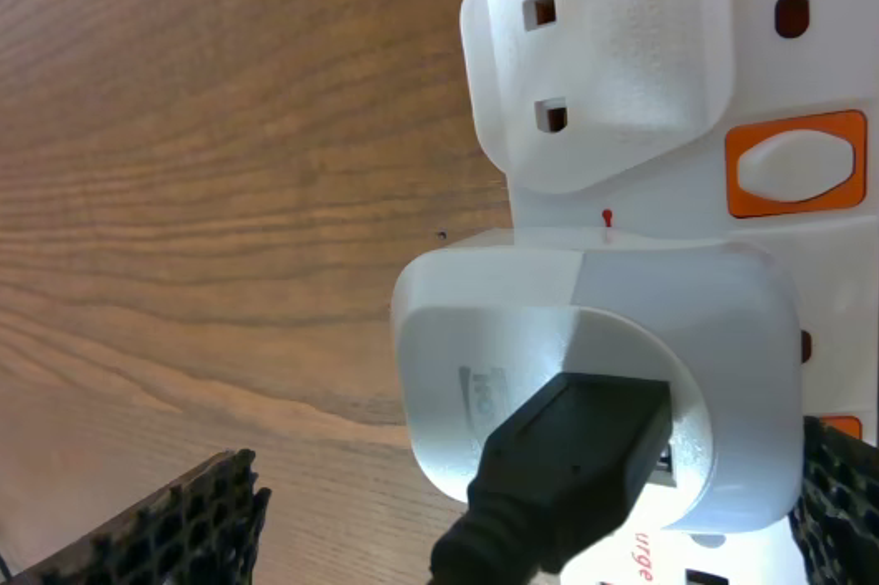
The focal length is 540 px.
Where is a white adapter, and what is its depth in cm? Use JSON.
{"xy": [679, 103], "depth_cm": 8.7}
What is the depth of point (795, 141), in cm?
8.6
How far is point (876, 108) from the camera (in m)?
0.084
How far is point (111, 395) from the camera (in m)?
0.278
